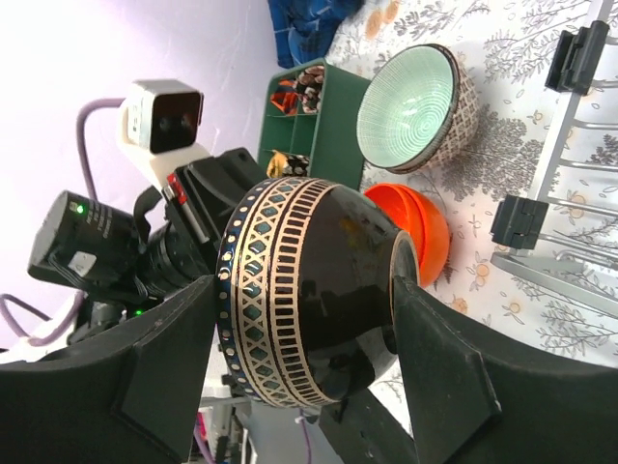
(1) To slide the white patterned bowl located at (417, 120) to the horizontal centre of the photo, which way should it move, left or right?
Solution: left
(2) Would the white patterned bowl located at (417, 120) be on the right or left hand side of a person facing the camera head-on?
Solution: left
